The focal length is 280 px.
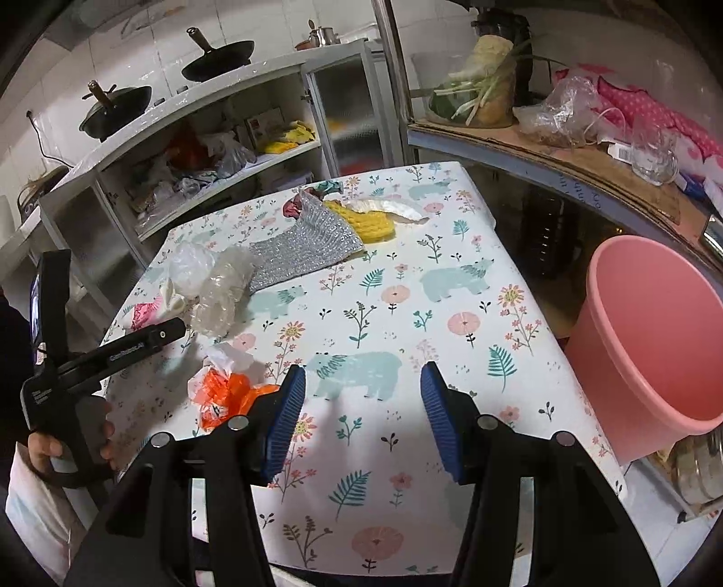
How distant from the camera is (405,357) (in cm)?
17.8

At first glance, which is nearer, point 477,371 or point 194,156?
point 477,371

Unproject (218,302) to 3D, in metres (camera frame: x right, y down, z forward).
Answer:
(-0.118, 0.004, 0.208)

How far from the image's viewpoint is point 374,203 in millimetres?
294

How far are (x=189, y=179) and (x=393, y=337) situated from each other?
1.02 meters

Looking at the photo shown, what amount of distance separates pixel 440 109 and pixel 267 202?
361 mm

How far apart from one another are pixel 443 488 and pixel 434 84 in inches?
23.20

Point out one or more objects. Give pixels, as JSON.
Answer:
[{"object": "pink bin", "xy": [651, 334]}]

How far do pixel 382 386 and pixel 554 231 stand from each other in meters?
0.64

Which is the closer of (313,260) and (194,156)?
(313,260)

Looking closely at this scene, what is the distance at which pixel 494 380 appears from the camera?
149 millimetres

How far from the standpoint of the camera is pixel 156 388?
194 millimetres

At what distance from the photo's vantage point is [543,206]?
1.808 ft

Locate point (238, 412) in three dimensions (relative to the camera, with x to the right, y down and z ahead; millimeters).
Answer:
(-72, 67, 140)

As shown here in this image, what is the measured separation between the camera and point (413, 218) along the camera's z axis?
28.1 centimetres

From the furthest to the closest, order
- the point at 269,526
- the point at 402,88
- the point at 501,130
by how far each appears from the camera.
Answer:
the point at 402,88
the point at 501,130
the point at 269,526

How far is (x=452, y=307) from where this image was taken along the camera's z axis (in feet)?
0.65

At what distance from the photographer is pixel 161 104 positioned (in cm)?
49.3
